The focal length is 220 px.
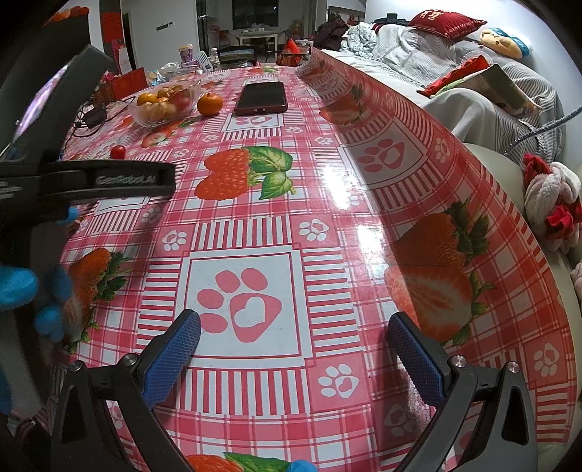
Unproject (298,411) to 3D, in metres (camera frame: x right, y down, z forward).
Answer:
(0.002, 0.076, 0.084)

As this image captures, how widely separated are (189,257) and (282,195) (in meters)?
0.080

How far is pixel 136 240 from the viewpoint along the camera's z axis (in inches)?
5.47

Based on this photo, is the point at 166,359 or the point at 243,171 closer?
the point at 166,359

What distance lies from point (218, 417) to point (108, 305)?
0.101m

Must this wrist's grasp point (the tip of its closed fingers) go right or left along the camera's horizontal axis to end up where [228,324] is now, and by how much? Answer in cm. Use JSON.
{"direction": "left", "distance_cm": 3.5}

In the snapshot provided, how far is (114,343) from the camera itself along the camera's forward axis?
95 mm

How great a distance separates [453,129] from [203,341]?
0.766 m

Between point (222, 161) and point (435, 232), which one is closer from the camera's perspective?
point (435, 232)

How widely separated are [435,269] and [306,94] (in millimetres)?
342

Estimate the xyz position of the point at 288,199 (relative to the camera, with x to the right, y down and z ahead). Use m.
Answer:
(-0.004, -0.036, 0.162)

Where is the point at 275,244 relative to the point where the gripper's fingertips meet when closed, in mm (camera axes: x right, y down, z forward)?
(-13, -39, 10)

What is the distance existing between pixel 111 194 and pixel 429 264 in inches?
7.11

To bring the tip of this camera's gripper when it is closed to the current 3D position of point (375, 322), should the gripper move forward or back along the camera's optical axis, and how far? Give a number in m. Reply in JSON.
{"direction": "back", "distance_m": 0.019}

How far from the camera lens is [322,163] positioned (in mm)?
189

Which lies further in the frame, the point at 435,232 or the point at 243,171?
the point at 243,171

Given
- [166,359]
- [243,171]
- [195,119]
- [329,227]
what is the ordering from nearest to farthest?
[166,359] → [329,227] → [243,171] → [195,119]

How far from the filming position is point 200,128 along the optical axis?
0.239 meters

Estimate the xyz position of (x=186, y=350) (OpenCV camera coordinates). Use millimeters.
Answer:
(-51, 49, 90)

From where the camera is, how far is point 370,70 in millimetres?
1011

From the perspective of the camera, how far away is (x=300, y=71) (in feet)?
1.418

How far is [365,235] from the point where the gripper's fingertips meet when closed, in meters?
0.066

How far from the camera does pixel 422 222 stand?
0.132 metres

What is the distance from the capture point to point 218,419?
7.9 centimetres

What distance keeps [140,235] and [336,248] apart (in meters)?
0.143

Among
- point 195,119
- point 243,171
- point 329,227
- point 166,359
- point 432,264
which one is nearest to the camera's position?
point 166,359

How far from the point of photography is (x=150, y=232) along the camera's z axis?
0.470 feet
